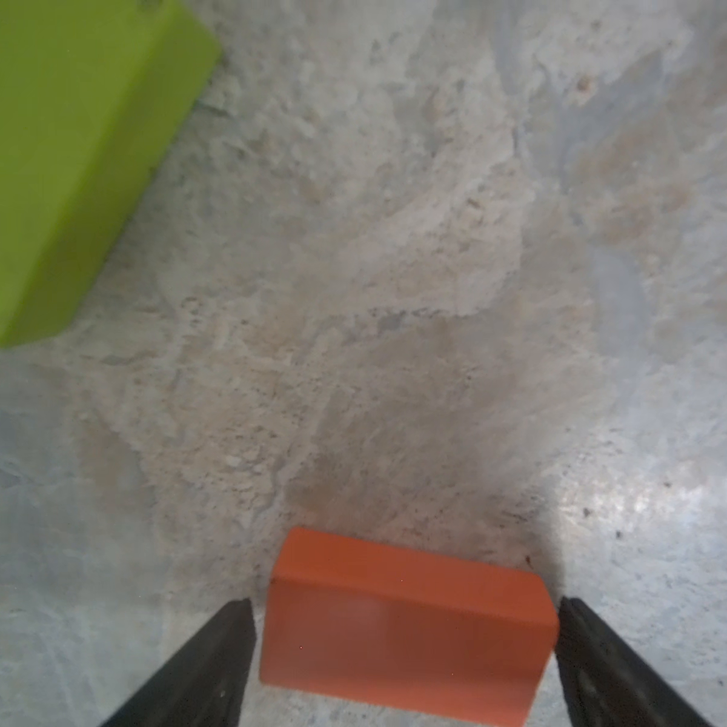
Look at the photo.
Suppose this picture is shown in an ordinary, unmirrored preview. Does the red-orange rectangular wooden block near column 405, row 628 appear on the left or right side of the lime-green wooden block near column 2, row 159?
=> right
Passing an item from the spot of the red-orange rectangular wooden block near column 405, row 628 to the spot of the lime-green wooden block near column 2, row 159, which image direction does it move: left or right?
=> left
